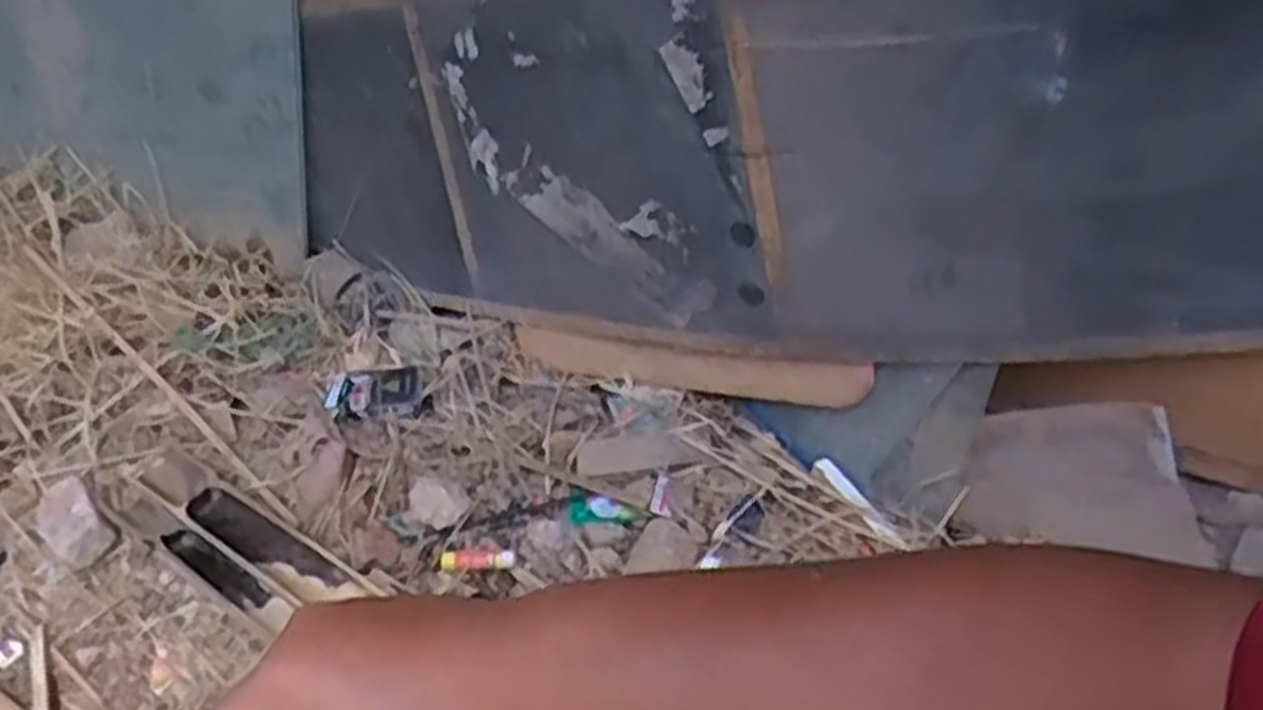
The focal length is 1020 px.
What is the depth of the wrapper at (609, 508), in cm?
101.3
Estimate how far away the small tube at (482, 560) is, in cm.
101.5
